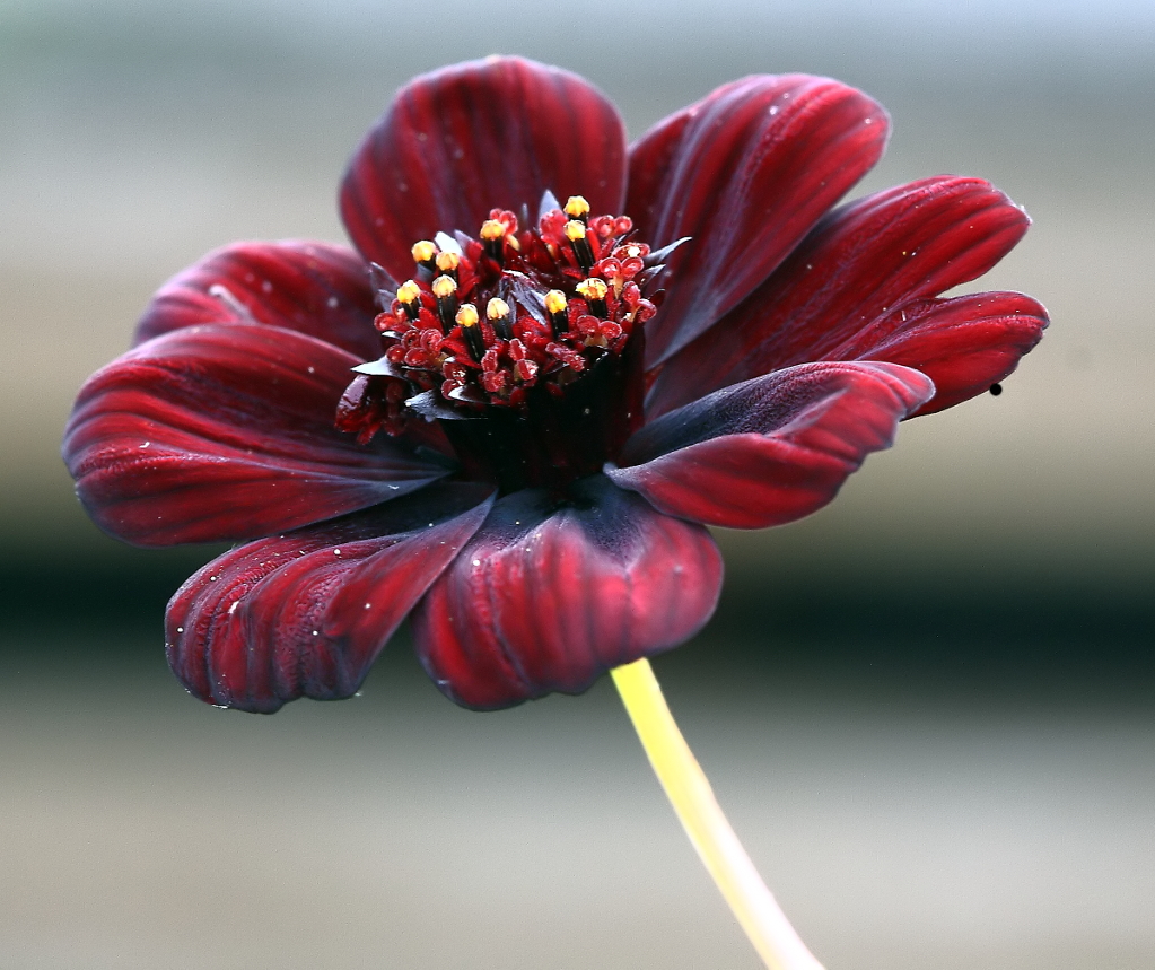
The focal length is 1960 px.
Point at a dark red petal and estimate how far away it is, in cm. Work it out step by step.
Pixel: (227, 439)
Edge pixels: (67, 439), (445, 470)
Size in the image = sqrt((445 - 67)^2 + (470 - 439)^2) = 379 px
Actual size ≈ 1.6 cm
Distance from the camera = focal length * actual size / size in the image = 1960 * 1.6 / 379 = 8.3 cm
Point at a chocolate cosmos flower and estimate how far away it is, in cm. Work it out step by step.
Pixel: (535, 384)
Edge pixels: (119, 536), (1006, 203)
Size in the image = sqrt((1006 - 119)^2 + (536 - 203)^2) = 947 px
Actual size ≈ 4.0 cm
Distance from the camera = focal length * actual size / size in the image = 1960 * 4.0 / 947 = 8.3 cm
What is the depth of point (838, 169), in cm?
8.2
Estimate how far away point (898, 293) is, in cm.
7.9
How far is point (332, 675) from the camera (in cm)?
7.1
